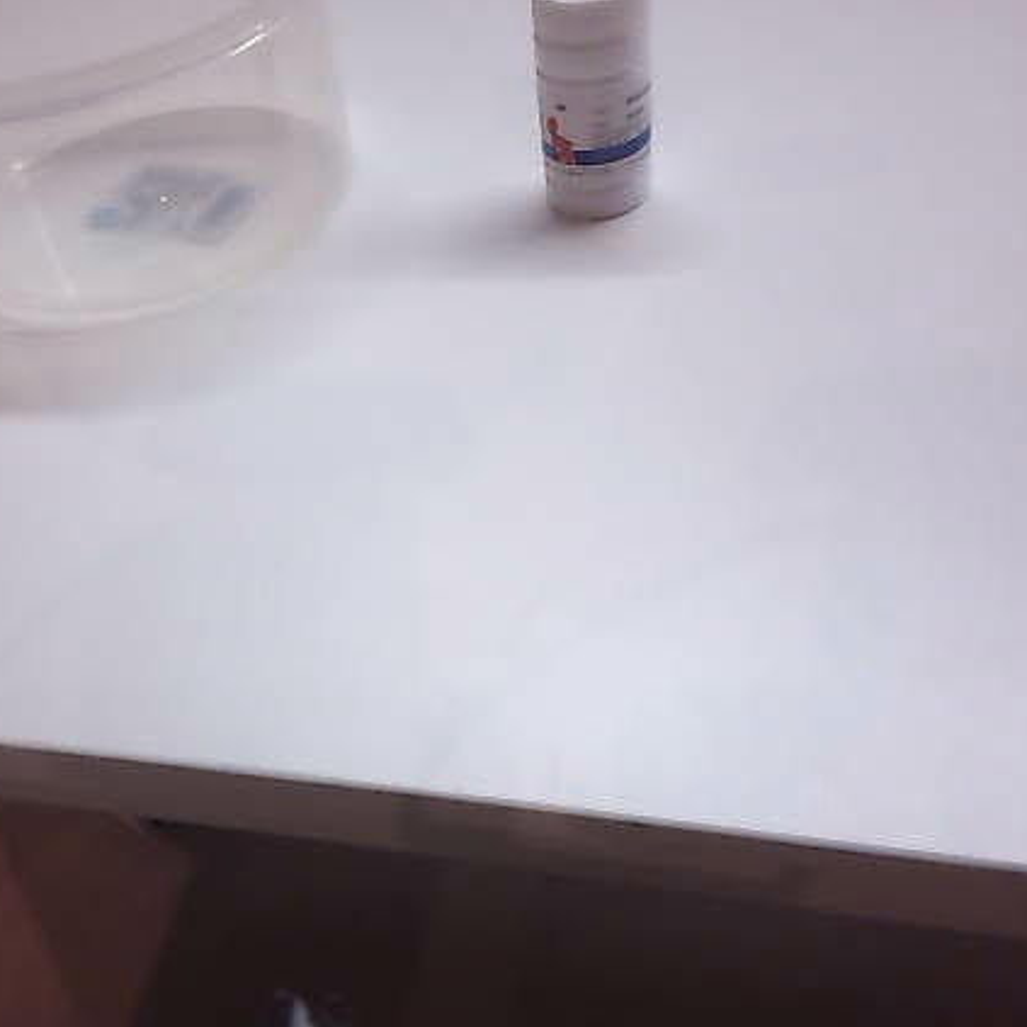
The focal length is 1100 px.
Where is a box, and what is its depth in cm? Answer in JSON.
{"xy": [112, 154], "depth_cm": 30.9}
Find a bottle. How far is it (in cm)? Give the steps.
Pixel: (591, 108)
Opposite edges: (539, 110), (651, 105)
Apparent size = sqrt((651 - 539)^2 + (110 - 105)^2) = 112 px
Real size: about 3.2 cm
Distance = focal length * real size / apparent size = 1100 * 3.2 / 112 = 31.4 cm
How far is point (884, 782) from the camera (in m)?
0.20
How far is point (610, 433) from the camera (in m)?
0.27
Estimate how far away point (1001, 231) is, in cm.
30.2
